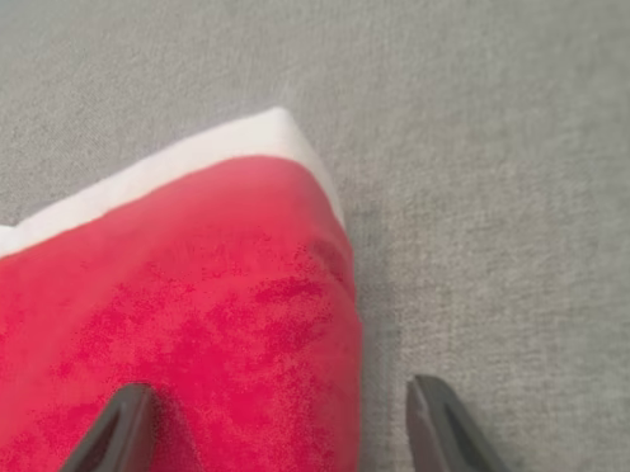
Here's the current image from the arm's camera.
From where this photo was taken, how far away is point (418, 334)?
113 mm
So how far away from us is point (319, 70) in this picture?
164 mm
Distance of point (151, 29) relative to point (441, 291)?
155 mm
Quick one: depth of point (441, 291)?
115 mm
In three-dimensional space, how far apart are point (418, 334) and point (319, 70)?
79 mm
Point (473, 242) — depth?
117 mm
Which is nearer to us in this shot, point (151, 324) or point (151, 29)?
Point (151, 324)
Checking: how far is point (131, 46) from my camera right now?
226 mm
